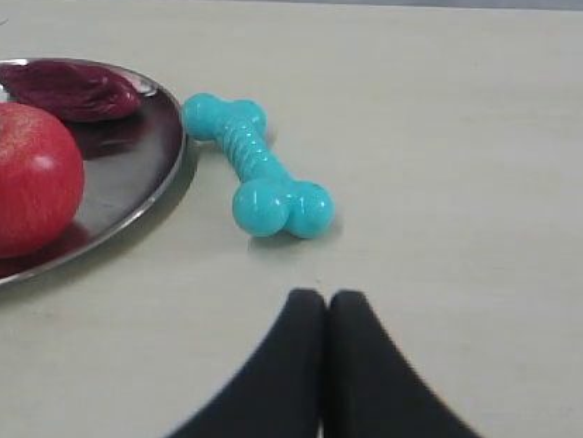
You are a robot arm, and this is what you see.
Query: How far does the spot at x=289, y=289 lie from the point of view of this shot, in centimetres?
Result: 37.0 cm
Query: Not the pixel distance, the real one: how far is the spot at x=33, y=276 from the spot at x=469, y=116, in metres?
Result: 0.311 m
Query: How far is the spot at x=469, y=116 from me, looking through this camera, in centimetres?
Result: 50.0 cm
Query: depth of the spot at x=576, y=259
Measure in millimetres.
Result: 380 mm
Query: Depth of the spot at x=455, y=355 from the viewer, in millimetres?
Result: 333 mm
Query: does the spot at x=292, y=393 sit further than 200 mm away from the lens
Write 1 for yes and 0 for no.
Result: 0
